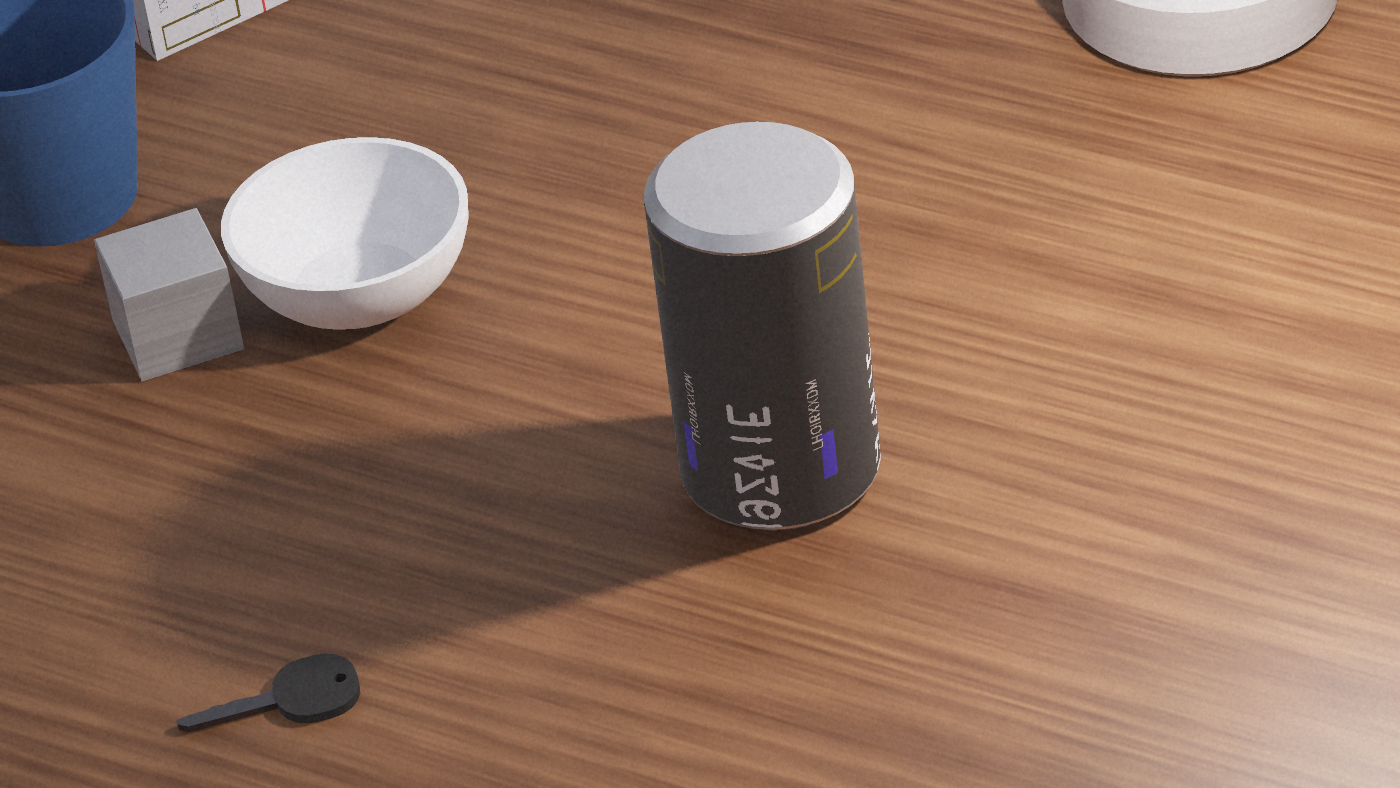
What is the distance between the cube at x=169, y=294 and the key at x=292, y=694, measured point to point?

0.6 feet

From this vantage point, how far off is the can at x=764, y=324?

4.6 feet

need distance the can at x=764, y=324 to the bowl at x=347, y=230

0.8 feet

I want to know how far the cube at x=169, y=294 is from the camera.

5.0 feet

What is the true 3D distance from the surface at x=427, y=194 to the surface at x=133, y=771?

0.9 feet

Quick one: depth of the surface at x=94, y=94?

5.2 feet

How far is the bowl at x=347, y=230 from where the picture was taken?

5.2 feet

